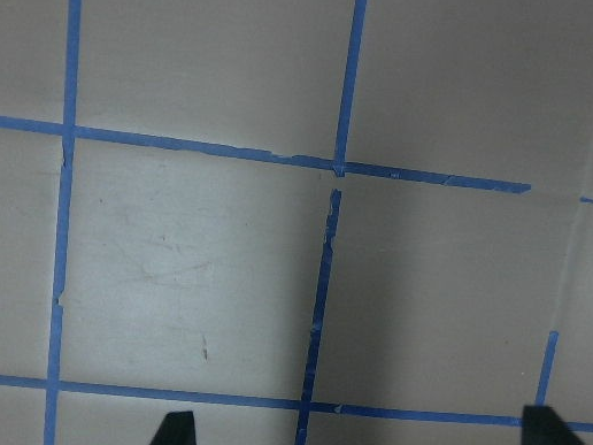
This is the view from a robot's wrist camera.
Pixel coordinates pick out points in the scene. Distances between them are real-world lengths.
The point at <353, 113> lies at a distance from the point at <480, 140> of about 12.3 centimeters.
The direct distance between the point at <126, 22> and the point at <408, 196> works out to 29.2 centimeters.
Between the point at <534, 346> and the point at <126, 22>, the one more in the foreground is the point at <126, 22>.
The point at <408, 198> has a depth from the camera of 49.9 centimeters.
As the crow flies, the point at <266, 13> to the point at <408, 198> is 20.9 centimeters.
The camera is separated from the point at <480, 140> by 49.4 centimeters.
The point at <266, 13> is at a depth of 46.6 centimeters.
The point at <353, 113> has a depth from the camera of 48.4 centimeters.
